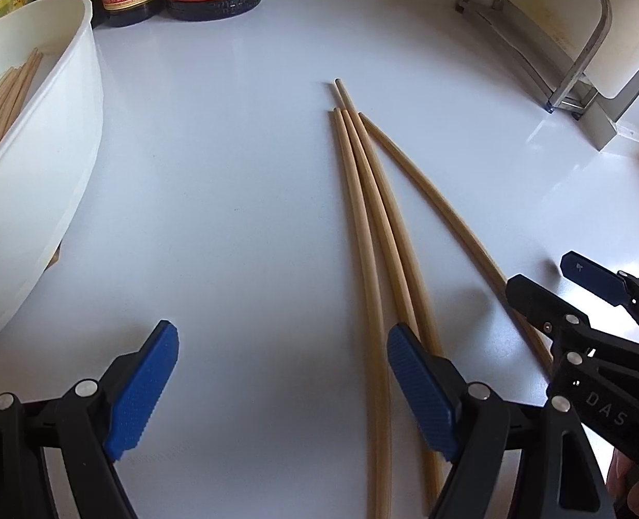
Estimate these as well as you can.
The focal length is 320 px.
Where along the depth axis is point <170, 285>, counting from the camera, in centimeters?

13.4 centimeters

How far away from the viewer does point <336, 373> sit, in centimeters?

13.3 centimeters

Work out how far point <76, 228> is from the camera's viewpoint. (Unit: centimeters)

13.4 centimeters

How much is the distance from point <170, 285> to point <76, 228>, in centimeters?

6.8 centimeters

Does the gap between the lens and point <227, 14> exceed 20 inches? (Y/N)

N

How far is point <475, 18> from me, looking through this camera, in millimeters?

298 millimeters

